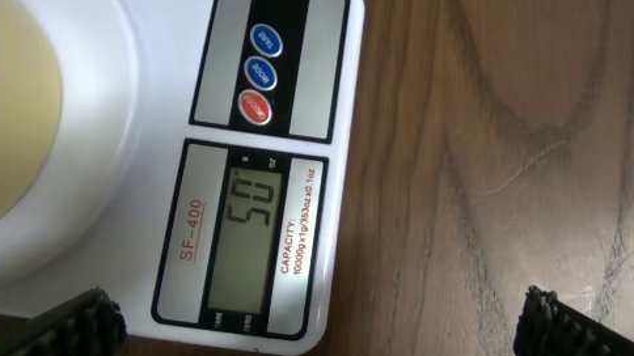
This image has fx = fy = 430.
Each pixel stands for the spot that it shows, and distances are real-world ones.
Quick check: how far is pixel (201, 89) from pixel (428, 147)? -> 96 mm
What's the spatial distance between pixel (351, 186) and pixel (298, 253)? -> 38 mm
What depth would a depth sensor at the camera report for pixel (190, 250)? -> 156 mm
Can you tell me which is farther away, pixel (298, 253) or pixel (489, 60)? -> pixel (489, 60)
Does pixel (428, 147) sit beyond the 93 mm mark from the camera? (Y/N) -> Y
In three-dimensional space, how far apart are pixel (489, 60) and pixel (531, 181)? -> 55 mm
